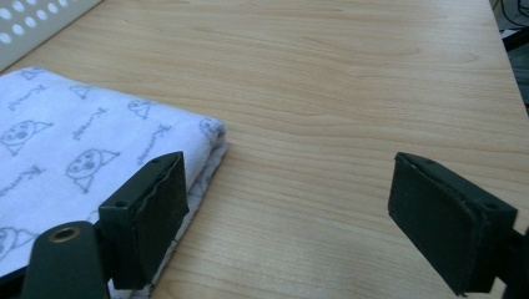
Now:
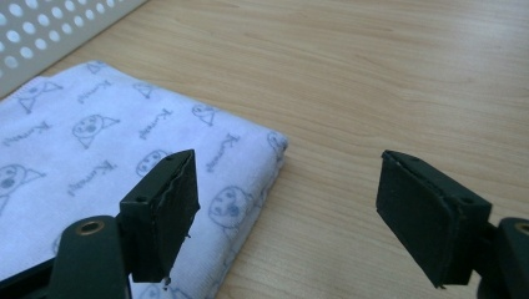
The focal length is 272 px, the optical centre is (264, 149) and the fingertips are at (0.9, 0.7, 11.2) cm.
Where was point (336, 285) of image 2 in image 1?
[285, 271]
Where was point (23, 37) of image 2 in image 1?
out of view
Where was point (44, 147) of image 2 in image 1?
out of view
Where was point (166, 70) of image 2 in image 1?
[113, 71]
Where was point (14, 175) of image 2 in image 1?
out of view
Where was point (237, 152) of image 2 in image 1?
[167, 141]
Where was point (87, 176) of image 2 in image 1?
[12, 183]
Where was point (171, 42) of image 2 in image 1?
[119, 44]
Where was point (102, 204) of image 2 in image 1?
[26, 210]
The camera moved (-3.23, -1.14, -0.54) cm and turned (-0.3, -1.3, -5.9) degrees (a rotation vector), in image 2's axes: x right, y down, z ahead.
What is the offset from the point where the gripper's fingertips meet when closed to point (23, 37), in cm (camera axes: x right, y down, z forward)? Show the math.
In image 1: out of view, so can't triangulate
Estimated depth ≈ 23.3 cm
Right of the camera ≈ -20.8 cm
Down from the camera ≈ -9.6 cm
Offset = (right, down, depth) - fingertips = (-20.8, -9.6, 23.3) - (0.9, 0.7, 11.2) = (-21.7, -10.3, 12.1) cm
Between the fingers? no
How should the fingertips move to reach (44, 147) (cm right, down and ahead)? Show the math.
In image 1: out of view, so can't triangulate
Estimated depth ≈ 16.4 cm
Right of the camera = (x - centre x) × depth / focal length = (44 - 264) × 16.4 / 272 = -13.3 cm
Down from the camera = (y - centre y) × depth / focal length = (147 - 149) × 16.4 / 272 = -0.1 cm
Offset = (right, down, depth) - fingertips = (-13.3, -0.1, 16.4) - (0.9, 0.7, 11.2) = (-14.2, -0.8, 5.2) cm
Between the fingers? no
